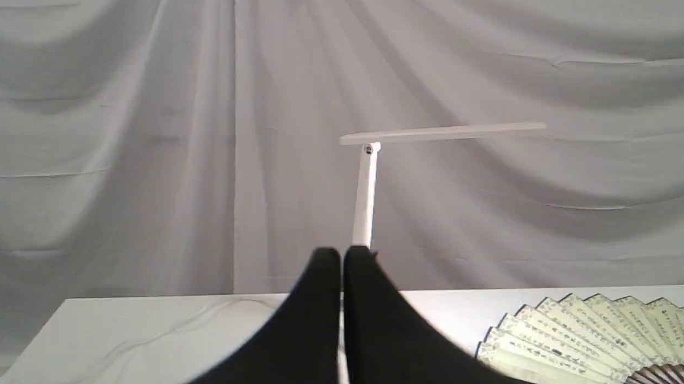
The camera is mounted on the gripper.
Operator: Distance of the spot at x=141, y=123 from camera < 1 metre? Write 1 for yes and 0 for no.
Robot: 0
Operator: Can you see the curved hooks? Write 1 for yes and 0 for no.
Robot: 0
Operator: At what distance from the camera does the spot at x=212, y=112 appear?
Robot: ~1.61 metres.
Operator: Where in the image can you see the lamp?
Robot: x=367, y=192
